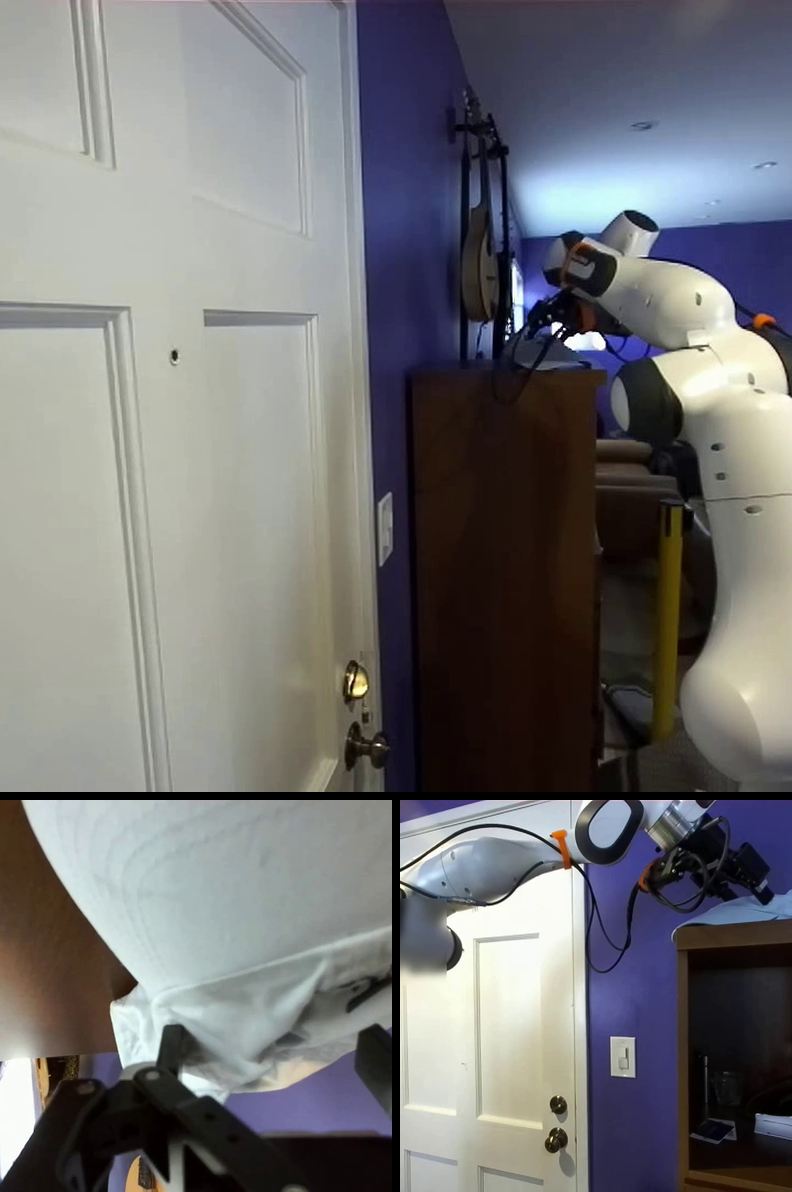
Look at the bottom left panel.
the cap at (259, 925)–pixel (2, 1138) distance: 198.5 inches
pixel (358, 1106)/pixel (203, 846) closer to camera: pixel (203, 846)
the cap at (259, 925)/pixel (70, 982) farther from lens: pixel (70, 982)
